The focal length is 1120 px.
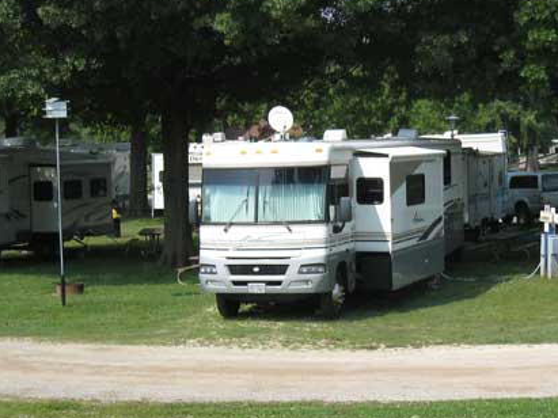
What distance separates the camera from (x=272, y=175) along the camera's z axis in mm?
17664

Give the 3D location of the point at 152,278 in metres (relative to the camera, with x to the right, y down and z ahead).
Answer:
(-2.69, 1.49, 23.98)

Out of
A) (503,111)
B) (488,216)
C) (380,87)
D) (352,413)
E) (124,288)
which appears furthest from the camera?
(503,111)

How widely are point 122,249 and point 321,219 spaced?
15880mm

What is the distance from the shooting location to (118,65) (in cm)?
2405

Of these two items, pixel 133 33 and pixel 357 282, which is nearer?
pixel 357 282

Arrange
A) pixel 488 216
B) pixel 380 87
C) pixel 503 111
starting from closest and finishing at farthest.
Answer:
pixel 380 87 < pixel 488 216 < pixel 503 111

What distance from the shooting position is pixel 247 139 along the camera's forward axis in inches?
835

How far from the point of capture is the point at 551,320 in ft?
57.4

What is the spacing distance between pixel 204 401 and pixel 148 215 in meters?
36.5

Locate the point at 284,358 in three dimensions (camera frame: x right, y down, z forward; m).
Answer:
(0.07, 1.92, 14.31)

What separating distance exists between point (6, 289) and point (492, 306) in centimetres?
993

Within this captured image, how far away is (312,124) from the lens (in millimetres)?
66350

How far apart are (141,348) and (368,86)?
1287 cm

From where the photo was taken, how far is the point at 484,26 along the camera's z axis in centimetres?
2421

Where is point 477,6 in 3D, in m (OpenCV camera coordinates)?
(4.40, -4.51, 24.61)

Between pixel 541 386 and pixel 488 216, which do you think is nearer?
pixel 541 386

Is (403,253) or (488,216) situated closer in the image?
(403,253)

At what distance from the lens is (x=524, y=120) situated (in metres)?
68.5

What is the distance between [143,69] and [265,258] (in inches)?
316

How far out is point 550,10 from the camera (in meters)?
22.4

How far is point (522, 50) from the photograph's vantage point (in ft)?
76.0

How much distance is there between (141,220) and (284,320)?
26904 millimetres
